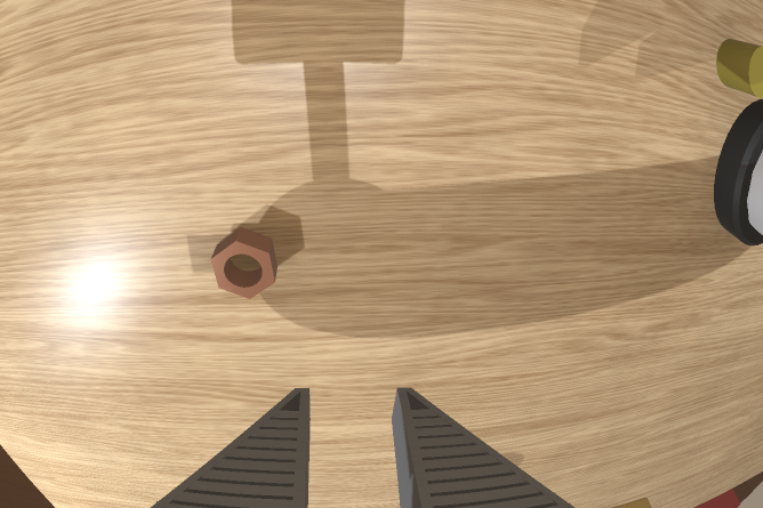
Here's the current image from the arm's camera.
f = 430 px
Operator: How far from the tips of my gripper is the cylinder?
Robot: 23.3 centimetres
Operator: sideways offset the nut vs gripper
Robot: left: 4.3 centimetres
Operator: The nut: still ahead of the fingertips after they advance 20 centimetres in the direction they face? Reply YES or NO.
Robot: NO
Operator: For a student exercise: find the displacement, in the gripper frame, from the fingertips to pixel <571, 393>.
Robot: right: 16.2 centimetres; down: 11.9 centimetres; forward: 9.9 centimetres
